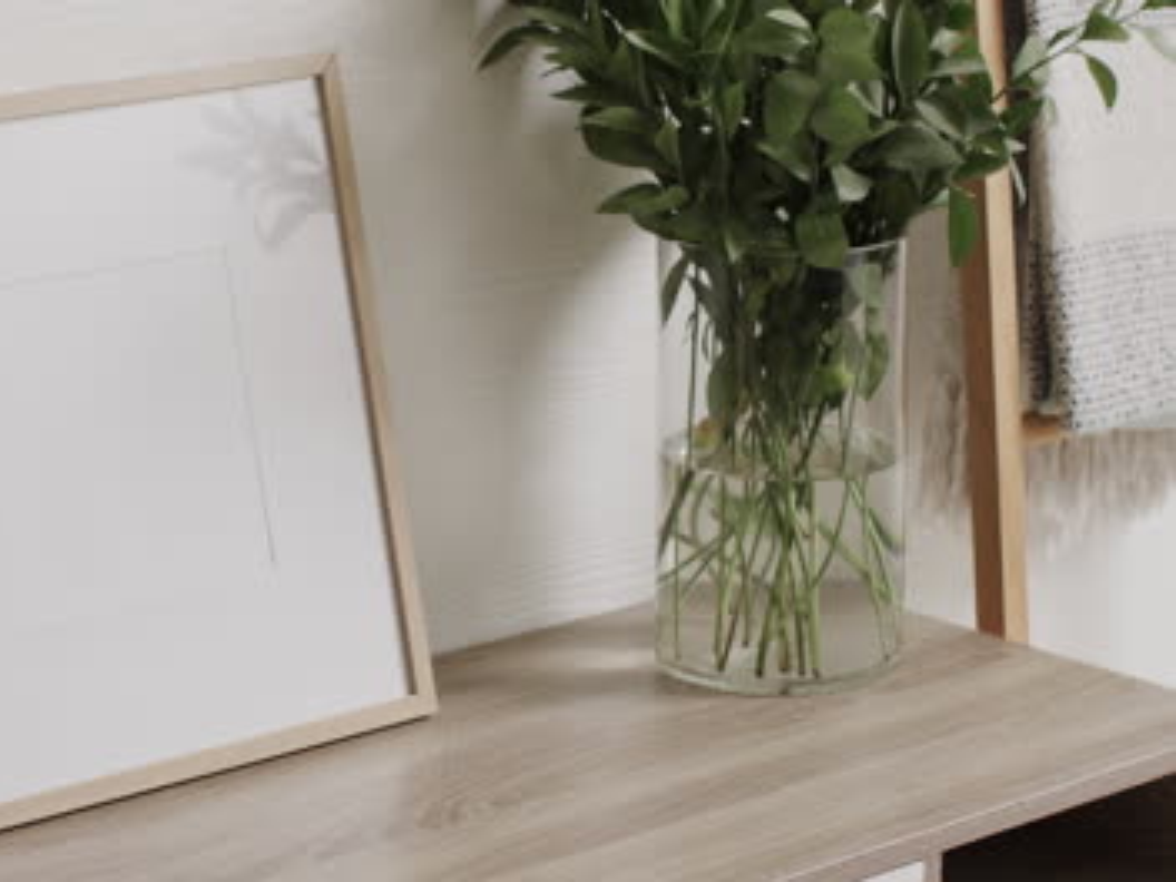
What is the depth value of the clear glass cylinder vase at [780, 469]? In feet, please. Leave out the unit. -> 6.6
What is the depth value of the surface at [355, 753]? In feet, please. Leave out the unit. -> 6.5
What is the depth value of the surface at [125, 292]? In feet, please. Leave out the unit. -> 6.3
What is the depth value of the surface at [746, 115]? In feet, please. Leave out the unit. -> 6.4
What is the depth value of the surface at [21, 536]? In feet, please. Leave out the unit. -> 6.2
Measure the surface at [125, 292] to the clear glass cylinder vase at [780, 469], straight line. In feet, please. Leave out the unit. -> 1.4
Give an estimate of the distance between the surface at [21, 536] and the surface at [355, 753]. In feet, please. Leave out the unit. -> 0.8
